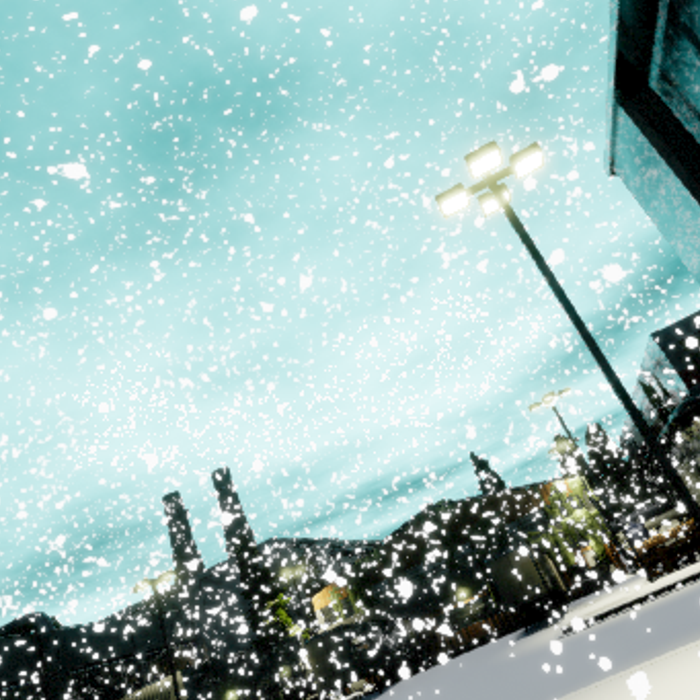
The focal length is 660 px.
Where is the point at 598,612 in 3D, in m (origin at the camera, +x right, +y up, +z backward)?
(10.81, -11.19, -30.19)

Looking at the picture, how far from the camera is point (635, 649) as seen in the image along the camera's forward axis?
62.9 feet

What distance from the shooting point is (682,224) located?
4417 millimetres

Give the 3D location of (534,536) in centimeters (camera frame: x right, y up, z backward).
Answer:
(1427, -1403, -5292)

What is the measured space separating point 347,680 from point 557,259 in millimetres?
38283

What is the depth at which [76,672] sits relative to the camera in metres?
42.1

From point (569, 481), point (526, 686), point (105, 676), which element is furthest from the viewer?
point (569, 481)

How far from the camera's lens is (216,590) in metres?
76.9

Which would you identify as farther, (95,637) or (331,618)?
(331,618)

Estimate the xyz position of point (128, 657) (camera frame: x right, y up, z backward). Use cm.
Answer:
(-1500, -2038, -4672)

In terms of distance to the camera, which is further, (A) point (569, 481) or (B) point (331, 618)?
(B) point (331, 618)

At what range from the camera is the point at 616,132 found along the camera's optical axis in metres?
4.62

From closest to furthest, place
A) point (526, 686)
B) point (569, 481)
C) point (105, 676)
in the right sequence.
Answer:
point (526, 686), point (105, 676), point (569, 481)

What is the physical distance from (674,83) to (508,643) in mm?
39325

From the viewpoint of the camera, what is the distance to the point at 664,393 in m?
42.7

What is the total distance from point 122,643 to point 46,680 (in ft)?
27.2

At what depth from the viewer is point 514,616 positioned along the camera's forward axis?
5224 cm

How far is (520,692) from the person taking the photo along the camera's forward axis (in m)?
20.5

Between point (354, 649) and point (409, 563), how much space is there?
599 inches

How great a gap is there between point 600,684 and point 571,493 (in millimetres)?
39988

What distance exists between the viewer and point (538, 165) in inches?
555

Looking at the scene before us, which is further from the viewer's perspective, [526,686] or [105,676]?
[105,676]

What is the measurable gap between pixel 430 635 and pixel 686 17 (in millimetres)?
55833
